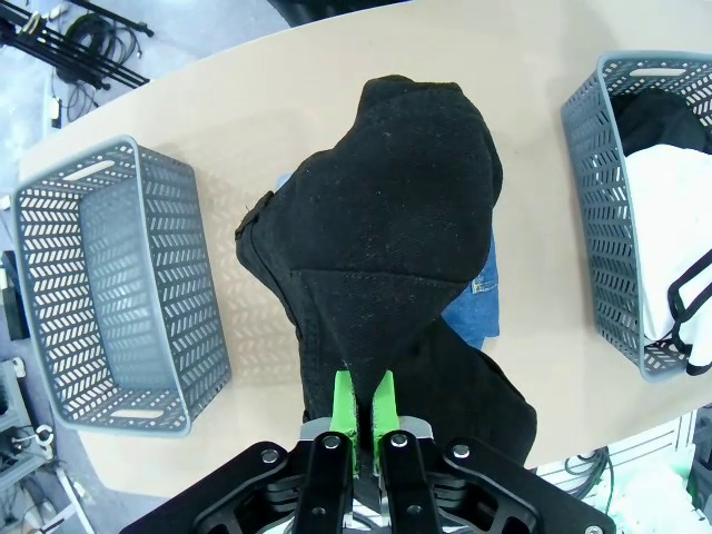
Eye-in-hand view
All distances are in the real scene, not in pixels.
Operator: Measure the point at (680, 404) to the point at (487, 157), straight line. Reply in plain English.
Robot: I'd say 21.4 in.
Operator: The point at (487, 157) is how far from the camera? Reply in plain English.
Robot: 5.3 in.
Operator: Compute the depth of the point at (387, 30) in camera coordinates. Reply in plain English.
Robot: The point at (387, 30) sits about 16.0 in away.
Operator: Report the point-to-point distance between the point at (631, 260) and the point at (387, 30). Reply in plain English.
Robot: It comes to 14.0 in.
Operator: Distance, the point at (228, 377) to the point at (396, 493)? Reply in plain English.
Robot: About 16.7 in.
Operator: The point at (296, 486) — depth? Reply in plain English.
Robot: About 3.9 in.
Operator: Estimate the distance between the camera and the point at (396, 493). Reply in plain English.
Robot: 3.4 in or so.
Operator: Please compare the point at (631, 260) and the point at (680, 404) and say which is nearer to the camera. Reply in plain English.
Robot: The closer one is the point at (631, 260).
